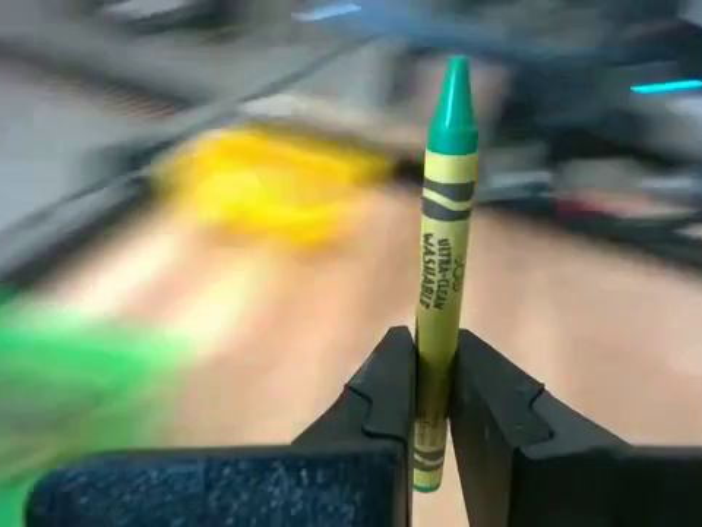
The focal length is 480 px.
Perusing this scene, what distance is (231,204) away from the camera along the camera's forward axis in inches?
15.81

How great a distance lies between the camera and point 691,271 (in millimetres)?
517

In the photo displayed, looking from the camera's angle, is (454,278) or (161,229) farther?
(161,229)

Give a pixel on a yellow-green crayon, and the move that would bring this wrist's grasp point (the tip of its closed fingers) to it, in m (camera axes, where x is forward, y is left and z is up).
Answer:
(442,234), offset (-0.026, 0.003, 0.025)

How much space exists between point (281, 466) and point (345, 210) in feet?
1.53

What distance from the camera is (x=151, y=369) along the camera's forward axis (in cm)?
30.3

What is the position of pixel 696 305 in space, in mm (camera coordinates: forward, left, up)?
(462, -360, -43)

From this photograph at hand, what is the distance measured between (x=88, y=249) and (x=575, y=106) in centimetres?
47.7

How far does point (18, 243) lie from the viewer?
36.0 cm

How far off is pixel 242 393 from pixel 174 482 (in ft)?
0.90

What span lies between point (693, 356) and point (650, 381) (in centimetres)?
7.4

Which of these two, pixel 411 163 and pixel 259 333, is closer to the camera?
pixel 259 333

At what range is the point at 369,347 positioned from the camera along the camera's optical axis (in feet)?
1.14

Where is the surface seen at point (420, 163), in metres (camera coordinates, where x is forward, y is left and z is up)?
(0.600, -0.089, 0.127)

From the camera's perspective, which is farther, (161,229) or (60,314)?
(161,229)

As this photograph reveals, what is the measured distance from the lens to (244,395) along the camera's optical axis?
0.30 meters

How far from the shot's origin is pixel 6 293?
0.33m

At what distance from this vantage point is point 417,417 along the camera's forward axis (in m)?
0.10
